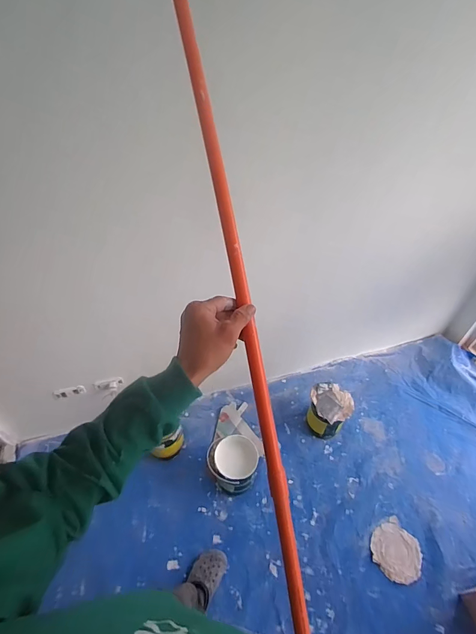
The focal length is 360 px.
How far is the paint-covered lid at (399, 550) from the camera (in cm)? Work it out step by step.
Opposite edges: (374, 528), (420, 577)
Real span ≈ 24.8 cm
Span in the image = √((420 − 374)² + (577 − 528)²) = 67 px
Depth = focal length × real span ÷ span in the image = 360 × 24.8 ÷ 67 = 133.3 cm
